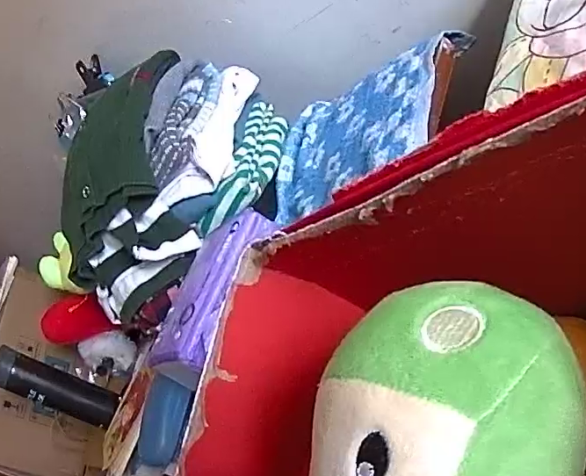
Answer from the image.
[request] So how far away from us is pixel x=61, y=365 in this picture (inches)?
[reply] 39.6 inches.
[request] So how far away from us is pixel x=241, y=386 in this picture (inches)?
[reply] 8.9 inches.
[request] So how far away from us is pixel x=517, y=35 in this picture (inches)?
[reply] 16.8 inches.
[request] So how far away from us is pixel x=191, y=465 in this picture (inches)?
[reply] 8.3 inches.
